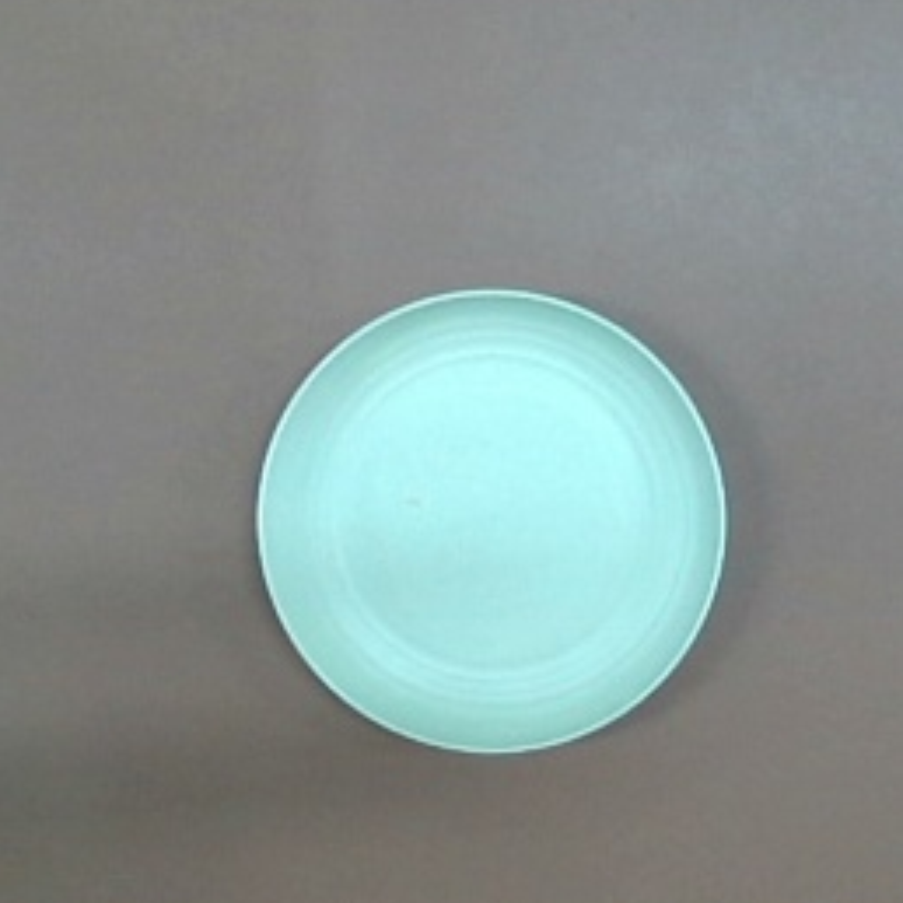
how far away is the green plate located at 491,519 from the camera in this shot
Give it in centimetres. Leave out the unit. 66.2
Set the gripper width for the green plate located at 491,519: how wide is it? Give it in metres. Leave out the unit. 0.225
